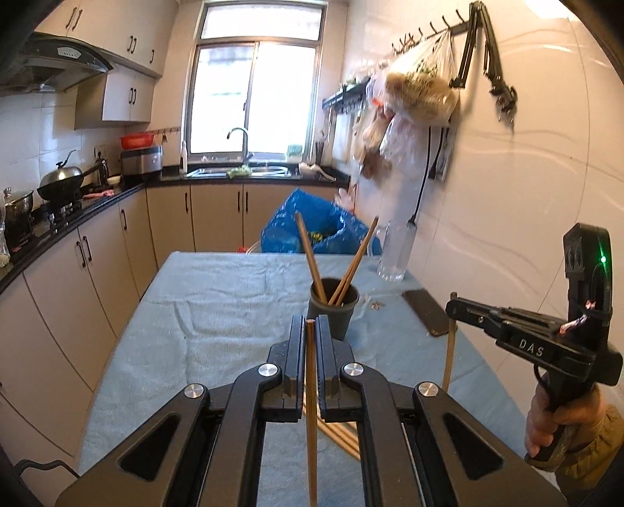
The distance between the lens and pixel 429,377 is 0.34 metres.
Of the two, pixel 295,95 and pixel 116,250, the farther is pixel 295,95.
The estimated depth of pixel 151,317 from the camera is 0.39 metres.
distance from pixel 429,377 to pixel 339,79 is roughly 2.20 metres
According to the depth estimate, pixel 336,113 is 1.62 metres from the camera.
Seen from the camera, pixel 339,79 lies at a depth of 1.64 metres.
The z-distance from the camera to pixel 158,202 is 1.39 metres.
